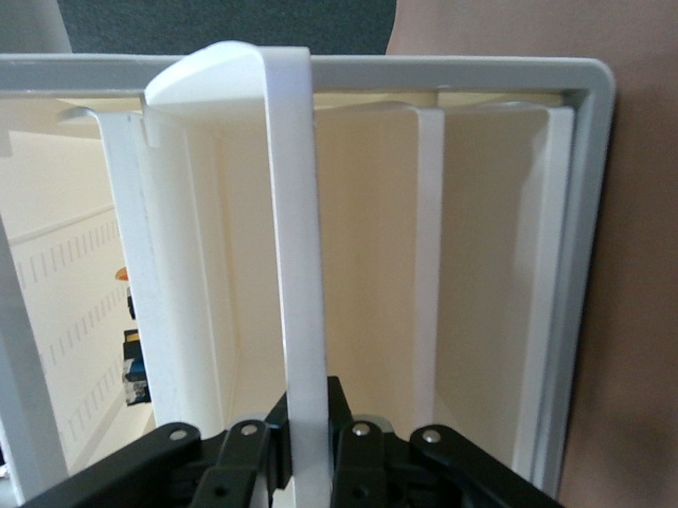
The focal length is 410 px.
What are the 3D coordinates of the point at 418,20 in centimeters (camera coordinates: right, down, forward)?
(8.3, -25.9, 44.4)

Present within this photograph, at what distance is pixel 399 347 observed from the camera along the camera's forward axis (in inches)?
9.41

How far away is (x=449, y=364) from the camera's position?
329 millimetres

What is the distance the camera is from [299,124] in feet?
0.356

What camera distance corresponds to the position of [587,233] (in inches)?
8.20

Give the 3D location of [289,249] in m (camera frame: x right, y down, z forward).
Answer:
(-0.015, -0.003, 0.115)

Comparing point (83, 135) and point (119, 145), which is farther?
point (83, 135)

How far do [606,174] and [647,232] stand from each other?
3.8cm

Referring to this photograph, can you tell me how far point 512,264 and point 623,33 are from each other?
0.408 ft

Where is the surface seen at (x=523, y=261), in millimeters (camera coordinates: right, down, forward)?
(104, 2, 235)

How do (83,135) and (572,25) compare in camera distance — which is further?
(83,135)

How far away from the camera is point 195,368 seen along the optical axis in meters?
0.229

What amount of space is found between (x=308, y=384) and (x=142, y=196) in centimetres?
10.7

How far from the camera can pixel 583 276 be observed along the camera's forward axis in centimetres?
21.5

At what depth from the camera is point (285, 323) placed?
0.391 ft

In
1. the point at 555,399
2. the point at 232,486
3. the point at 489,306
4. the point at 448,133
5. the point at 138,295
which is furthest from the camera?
the point at 489,306

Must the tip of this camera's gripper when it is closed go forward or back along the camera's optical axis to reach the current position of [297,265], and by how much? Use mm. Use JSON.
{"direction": "back", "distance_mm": 48}

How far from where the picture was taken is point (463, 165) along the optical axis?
0.247m

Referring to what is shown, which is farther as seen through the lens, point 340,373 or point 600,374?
point 340,373

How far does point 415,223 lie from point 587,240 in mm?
91

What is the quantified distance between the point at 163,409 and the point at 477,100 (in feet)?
0.688

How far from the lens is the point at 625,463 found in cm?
19.8

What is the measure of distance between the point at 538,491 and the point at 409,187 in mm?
143

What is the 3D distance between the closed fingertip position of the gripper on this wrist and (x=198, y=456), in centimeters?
6.2

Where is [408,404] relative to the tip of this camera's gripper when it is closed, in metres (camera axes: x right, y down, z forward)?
(0.048, 0.022, 0.070)

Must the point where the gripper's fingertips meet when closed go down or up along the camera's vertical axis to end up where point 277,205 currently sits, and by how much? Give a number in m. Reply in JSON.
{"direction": "up", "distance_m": 0.077}

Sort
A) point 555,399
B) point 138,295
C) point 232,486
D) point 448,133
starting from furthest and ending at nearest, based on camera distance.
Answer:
point 555,399 → point 448,133 → point 138,295 → point 232,486
